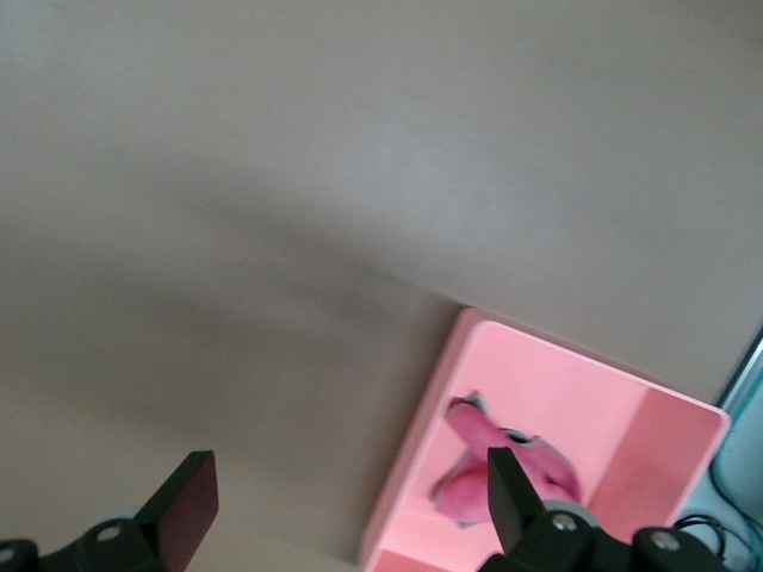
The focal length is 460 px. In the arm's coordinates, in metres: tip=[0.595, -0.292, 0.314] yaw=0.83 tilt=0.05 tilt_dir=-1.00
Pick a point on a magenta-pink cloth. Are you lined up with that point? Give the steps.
Magenta-pink cloth: pixel (459, 495)
Spot straight below the gripper: (375, 293)
Offset right in the picture: about 0.084 m
Offset up in the picture: about -0.205 m
Picture right, in the arm's axes = (cos(yaw), sin(yaw)) = (cos(0.83), sin(0.83)) = (0.675, 0.738)
Picture up, in the arm's axes = (-sin(yaw), cos(yaw)) = (-0.738, 0.675)
Move = offset right * picture right + offset up * picture up = 0.084 * (0.675, 0.738) + (-0.205) * (-0.738, 0.675) = (0.208, -0.076) m
Target = tip + move = (0.595, -0.292) + (0.208, -0.076) = (0.803, -0.368) m
Distance to move = sqrt(0.208^2 + (-0.076)^2) = 0.221 m
Lined up (within 0.02 m)? 0.221 >= 0.02, so no
